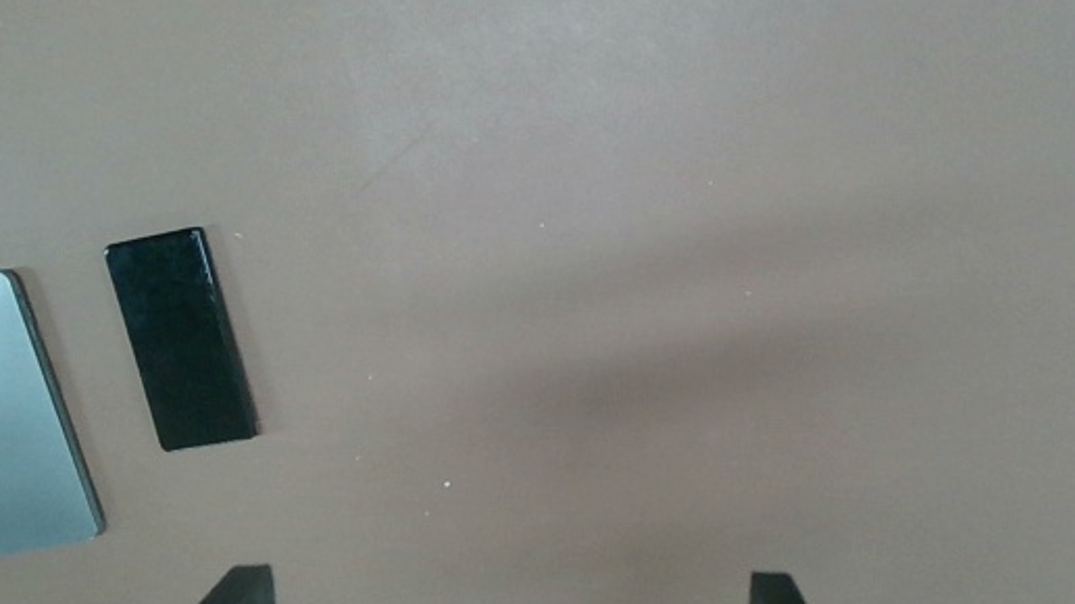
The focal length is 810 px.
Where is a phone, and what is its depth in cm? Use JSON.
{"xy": [163, 273], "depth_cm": 56.8}
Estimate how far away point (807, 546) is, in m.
0.59
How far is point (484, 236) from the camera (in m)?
0.56
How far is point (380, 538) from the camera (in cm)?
60.8
